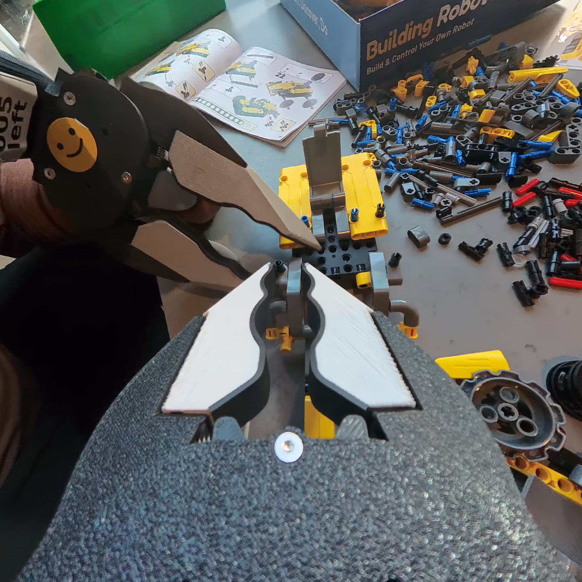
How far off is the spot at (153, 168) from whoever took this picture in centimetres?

Around 14.1 centimetres

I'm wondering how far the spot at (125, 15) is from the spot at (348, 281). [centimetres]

Around 56.4 centimetres

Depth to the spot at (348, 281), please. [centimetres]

Around 16.0 centimetres

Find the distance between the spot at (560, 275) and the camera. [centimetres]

Around 14.8 centimetres

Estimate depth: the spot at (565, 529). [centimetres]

Around 10.7 centimetres

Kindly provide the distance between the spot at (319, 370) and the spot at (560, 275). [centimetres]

Around 17.4 centimetres

